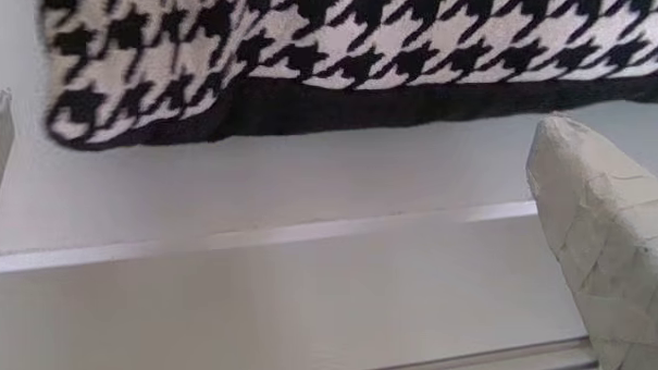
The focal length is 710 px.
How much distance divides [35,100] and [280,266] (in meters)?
0.524

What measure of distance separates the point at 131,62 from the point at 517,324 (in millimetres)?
729

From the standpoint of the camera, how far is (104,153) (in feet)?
0.941

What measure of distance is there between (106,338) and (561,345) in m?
0.519

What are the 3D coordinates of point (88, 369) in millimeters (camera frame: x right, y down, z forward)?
(-237, 183, 679)

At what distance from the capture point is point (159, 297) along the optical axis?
730 millimetres

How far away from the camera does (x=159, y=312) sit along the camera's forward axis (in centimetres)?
72.4

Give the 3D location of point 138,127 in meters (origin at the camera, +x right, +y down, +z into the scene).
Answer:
(-0.063, -0.019, 0.228)

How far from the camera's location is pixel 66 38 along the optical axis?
0.715 ft

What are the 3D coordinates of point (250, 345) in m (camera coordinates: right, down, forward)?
(-0.084, 0.168, 0.746)

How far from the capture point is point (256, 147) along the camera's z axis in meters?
0.309

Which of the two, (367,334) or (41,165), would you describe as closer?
(41,165)

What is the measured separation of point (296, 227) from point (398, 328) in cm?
53.0

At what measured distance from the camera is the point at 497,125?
35.2 cm

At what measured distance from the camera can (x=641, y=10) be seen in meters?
0.287

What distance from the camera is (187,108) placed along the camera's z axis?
237 mm

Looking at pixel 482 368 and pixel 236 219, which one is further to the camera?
pixel 482 368

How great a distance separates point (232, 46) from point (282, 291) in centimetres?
56.2

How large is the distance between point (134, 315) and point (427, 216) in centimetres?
46.9

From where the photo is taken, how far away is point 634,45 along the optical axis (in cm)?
29.3
